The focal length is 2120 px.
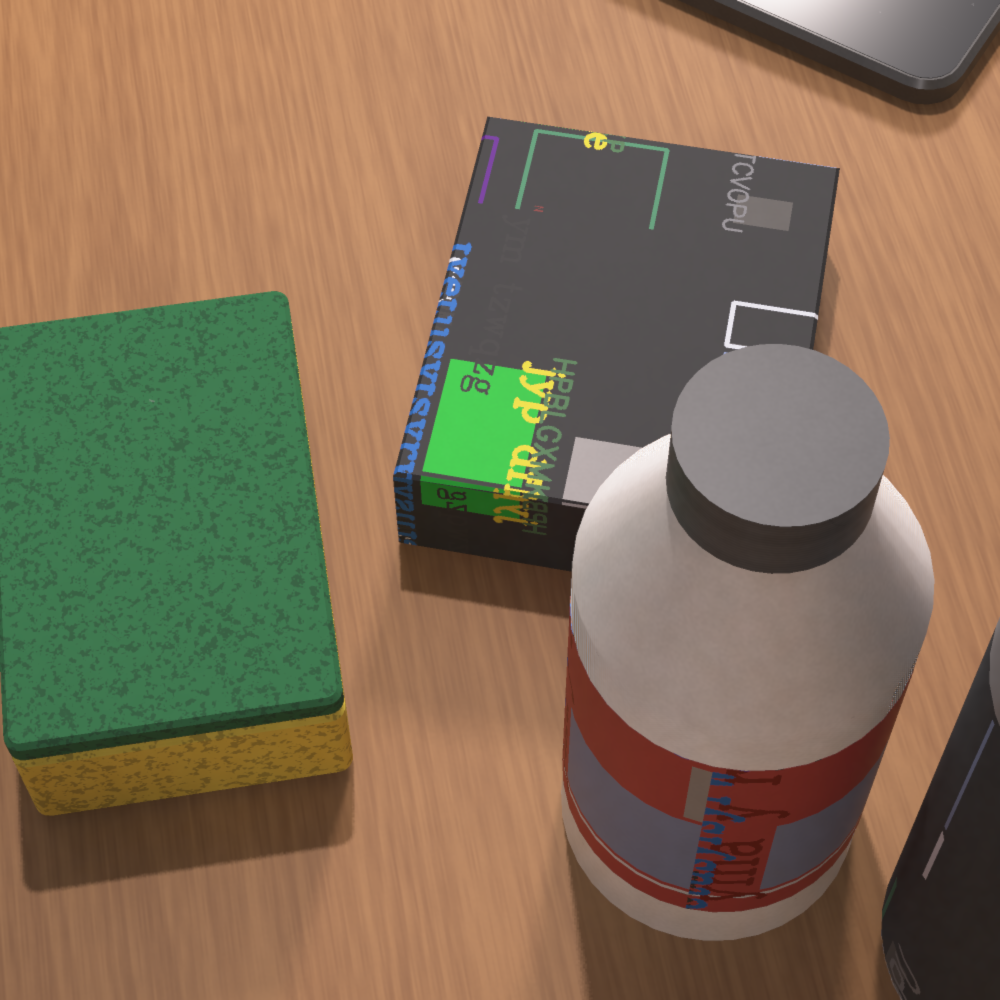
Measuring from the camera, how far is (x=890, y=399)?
0.449 m

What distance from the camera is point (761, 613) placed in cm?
30.2

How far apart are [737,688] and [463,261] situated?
0.153m

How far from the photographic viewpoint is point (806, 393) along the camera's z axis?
11.65 inches

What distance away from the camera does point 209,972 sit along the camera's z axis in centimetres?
38.5

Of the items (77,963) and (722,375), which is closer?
(722,375)

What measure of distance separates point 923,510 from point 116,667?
0.167 metres

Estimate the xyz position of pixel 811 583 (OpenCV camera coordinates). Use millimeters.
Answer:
(44, 12, 300)

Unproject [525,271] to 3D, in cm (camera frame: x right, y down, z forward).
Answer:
(0.5, -4.7, 43.3)

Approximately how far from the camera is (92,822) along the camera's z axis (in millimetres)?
400

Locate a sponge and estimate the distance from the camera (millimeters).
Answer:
(162,558), 392 millimeters

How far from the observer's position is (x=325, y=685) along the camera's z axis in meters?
0.379

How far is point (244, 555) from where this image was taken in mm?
393

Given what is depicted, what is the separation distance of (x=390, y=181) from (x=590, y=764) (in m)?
0.176

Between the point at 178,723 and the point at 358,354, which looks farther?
the point at 358,354

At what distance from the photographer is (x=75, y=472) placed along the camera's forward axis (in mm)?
402

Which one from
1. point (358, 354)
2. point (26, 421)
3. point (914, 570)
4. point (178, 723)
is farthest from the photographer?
point (358, 354)

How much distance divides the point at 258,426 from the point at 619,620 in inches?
4.61
